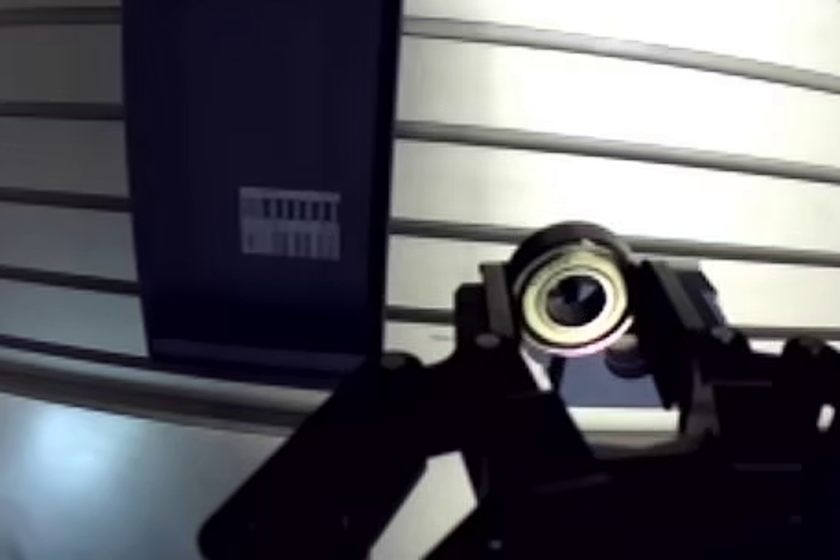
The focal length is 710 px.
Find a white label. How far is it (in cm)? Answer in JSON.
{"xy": [290, 216], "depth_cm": 34.3}
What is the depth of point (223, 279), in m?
0.355
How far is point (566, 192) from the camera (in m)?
0.349
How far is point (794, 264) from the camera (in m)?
0.370
